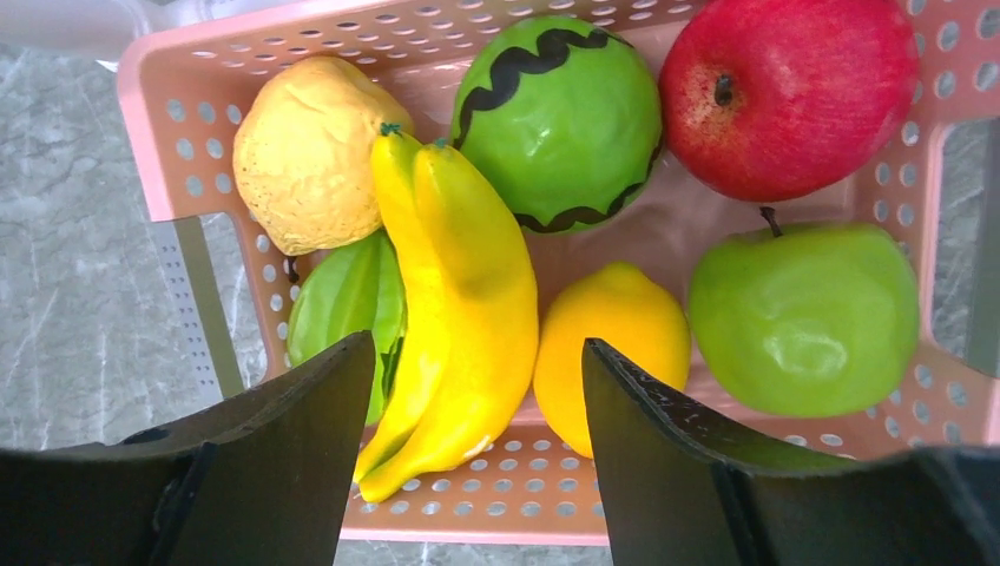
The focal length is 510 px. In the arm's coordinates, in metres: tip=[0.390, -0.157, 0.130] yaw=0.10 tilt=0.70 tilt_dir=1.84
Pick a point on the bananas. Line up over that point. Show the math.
Bananas: at (466, 295)
Spot straight below the gripper: (500, 308)
Gap right in the image ≈ -0.011 m
Gap up in the image ≈ 0.006 m
Image right, in the arm's axes = (cos(yaw), sin(yaw)) = (cos(0.10), sin(0.10)) = (0.995, 0.100)
Image up, in the arm's axes = (-sin(yaw), cos(yaw)) = (-0.100, 0.995)
Move = gap right * image right + gap up * image up = -0.011 * (0.995, 0.100) + 0.006 * (-0.100, 0.995) = (-0.012, 0.005) m
New position = tip + move = (0.390, -0.157) + (-0.012, 0.005) = (0.378, -0.152) m
Length of the move = sqrt((-0.012)^2 + 0.005^2) = 0.013 m
Lined up before the move (within 0.02 m)? 0.013 < 0.02, so yes
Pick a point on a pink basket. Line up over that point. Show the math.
Pink basket: at (153, 106)
Spot straight below the gripper: (500, 308)
Gap right in the image ≈ -0.131 m
Gap up in the image ≈ 0.074 m
Image right, in the arm's axes = (cos(yaw), sin(yaw)) = (cos(0.10), sin(0.10)) = (0.995, 0.100)
Image up, in the arm's axes = (-sin(yaw), cos(yaw)) = (-0.100, 0.995)
Move = gap right * image right + gap up * image up = -0.131 * (0.995, 0.100) + 0.074 * (-0.100, 0.995) = (-0.138, 0.061) m
New position = tip + move = (0.390, -0.157) + (-0.138, 0.061) = (0.252, -0.096) m
Length of the move = sqrt((-0.138)^2 + 0.061^2) = 0.151 m
Lined up before the move (within 0.02 m)? 0.151 >= 0.02, so no
